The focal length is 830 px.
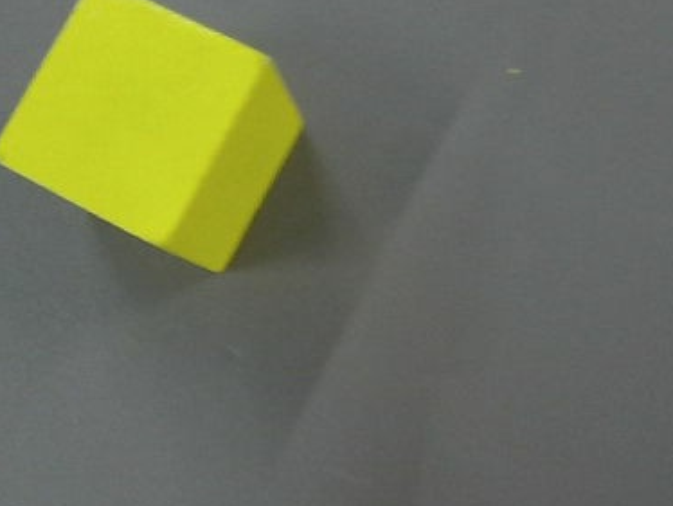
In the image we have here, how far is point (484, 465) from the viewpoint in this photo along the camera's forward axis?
0.221 m

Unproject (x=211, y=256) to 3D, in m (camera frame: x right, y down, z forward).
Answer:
(-0.033, 0.001, 0.220)

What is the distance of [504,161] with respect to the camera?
231mm

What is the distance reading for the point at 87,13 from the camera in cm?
19.7

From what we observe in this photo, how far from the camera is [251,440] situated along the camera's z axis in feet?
0.754

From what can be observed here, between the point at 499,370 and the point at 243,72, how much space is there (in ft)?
0.338

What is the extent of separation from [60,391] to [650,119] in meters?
0.182

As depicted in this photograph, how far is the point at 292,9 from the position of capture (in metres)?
0.245

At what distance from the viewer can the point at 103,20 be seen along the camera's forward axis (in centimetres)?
19.6

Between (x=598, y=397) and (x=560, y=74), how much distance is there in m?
0.089

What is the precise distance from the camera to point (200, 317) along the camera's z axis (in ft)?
0.775

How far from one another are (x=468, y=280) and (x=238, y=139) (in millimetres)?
75

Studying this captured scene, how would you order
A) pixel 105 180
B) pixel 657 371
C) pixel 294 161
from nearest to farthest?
pixel 105 180 → pixel 657 371 → pixel 294 161

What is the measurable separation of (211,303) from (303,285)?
0.027 m

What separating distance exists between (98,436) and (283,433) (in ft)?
0.174

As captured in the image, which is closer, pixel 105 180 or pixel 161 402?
pixel 105 180

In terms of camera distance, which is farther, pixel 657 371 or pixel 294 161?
pixel 294 161

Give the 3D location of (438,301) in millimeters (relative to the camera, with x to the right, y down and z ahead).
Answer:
(28, 13, 228)

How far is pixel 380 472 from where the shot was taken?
0.736 ft

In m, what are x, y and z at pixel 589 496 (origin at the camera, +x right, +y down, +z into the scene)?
(0.066, 0.063, 0.217)

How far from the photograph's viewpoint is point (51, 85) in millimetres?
196

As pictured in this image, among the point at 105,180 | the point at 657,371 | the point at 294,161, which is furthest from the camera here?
the point at 294,161

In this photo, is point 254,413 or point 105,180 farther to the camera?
point 254,413
